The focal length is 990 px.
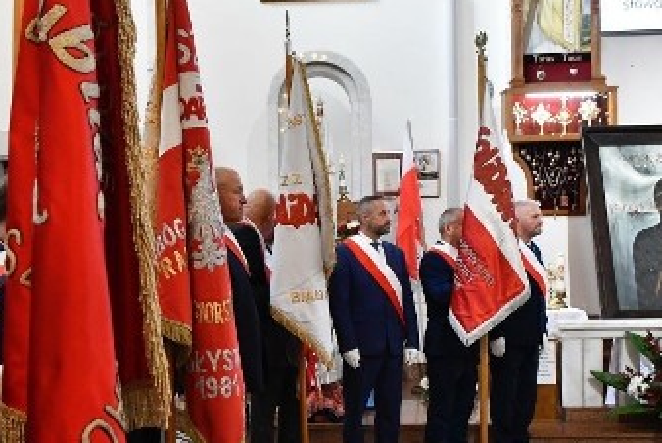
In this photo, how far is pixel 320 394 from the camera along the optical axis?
7.05m

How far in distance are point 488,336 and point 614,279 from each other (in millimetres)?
2046

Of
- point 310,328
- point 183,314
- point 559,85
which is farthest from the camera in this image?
point 559,85

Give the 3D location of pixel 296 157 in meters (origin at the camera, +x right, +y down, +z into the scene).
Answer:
(-0.19, -0.35, 5.45)

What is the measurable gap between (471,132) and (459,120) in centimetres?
18

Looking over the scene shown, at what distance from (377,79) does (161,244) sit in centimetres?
688

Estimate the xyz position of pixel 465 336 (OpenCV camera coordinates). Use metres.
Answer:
(0.79, 0.68, 5.92)

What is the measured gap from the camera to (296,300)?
530 centimetres

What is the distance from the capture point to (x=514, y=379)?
6.33 metres

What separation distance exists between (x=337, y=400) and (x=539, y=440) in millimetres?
1422

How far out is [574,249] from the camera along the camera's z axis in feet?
30.5

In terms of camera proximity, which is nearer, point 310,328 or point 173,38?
point 173,38

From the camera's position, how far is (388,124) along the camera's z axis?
9916 mm

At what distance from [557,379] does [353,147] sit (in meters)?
3.58

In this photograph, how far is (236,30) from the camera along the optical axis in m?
9.91

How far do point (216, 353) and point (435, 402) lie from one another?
3.09m

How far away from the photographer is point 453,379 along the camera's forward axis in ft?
20.3

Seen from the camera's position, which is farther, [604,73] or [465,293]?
[604,73]

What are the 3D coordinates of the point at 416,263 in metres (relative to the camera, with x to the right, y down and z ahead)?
(0.76, 0.38, 8.97)

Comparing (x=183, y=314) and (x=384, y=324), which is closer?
(x=183, y=314)

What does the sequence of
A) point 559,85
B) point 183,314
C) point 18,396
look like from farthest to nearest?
point 559,85
point 183,314
point 18,396

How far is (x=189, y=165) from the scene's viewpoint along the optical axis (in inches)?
132

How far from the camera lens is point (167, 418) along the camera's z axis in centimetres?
215
